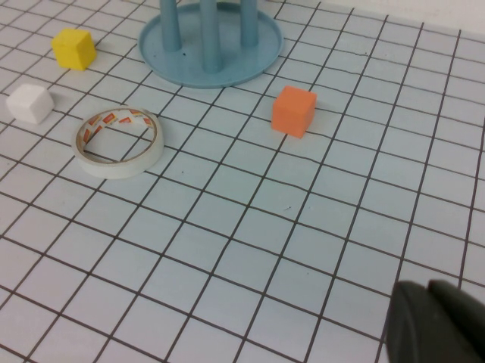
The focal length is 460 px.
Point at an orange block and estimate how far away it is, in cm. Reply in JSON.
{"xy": [293, 107], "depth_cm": 47.4}
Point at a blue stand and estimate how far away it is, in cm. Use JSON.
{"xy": [209, 43], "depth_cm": 53.8}
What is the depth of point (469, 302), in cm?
9.9
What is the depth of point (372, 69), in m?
0.567
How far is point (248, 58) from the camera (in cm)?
58.2
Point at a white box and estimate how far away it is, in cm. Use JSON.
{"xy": [29, 103], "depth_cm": 49.2}
